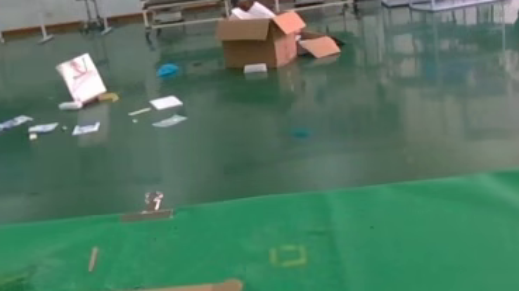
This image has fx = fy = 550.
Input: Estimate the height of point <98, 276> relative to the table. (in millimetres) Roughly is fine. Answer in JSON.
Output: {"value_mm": 0}
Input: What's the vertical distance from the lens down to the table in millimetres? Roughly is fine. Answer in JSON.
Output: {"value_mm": 341}
